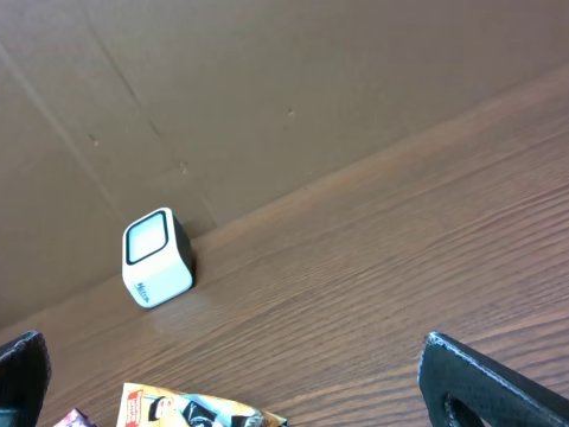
1. If we only count the gripper's forward direction, how far is the crinkled packet seen at [155, 407] from the fingertips?
(1) 12.5 cm
(2) 21.8 cm
(1)
2. Is the crinkled packet seen at [155, 407] right of the gripper or left of it?
(1) right
(2) left
(2)
3. Find how much the crinkled packet seen at [155, 407] is above or below the end effector axis, per the wrist camera.
(1) up by 17.8 cm
(2) down by 17.8 cm
(2)
